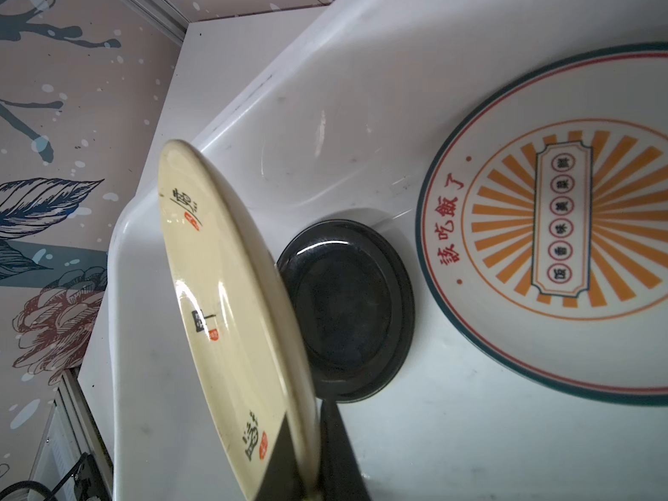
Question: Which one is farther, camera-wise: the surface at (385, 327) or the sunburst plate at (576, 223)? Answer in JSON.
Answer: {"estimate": "surface at (385, 327)"}

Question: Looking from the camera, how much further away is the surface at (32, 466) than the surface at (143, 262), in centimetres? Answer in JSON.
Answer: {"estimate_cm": 37.6}

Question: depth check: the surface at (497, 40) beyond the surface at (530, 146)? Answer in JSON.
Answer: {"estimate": false}

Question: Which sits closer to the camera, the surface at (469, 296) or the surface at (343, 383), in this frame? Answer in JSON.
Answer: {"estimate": "surface at (469, 296)"}

